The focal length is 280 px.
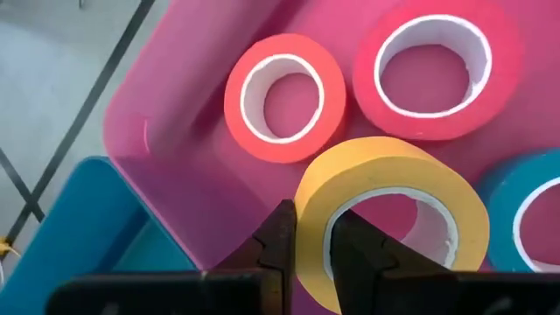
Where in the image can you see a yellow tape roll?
[389, 210]

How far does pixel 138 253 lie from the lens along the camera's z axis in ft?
0.640

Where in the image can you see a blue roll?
(525, 220)

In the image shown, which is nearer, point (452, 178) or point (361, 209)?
point (452, 178)

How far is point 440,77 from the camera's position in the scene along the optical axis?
0.132 meters

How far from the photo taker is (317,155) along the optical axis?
0.137 m

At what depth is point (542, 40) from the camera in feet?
0.387

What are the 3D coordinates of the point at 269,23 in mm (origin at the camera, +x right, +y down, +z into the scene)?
(-6, -72, 149)

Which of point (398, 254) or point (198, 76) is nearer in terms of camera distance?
point (398, 254)

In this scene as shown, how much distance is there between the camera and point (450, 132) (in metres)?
0.110

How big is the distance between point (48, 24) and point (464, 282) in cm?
214.0

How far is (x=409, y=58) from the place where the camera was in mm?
136

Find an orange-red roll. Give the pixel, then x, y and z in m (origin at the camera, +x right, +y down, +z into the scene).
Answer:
(284, 98), at (0.001, -0.035, 0.158)

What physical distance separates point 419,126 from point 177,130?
0.384 ft

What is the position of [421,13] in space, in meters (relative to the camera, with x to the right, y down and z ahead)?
(0.056, -0.059, 0.113)

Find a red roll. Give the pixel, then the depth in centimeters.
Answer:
(433,68), 13.3 centimeters

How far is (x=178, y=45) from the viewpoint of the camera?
0.380ft

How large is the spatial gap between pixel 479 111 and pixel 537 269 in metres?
0.061

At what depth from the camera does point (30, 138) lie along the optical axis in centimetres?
159.3

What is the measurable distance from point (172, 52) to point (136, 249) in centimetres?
14.4
